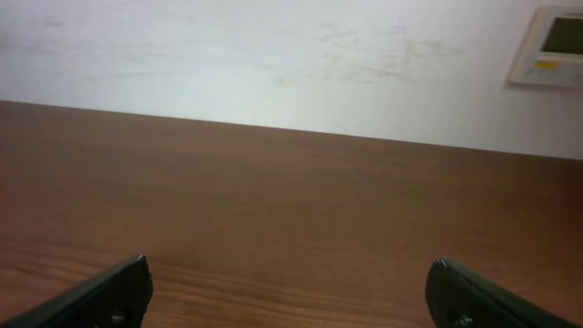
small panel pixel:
(x=549, y=46)
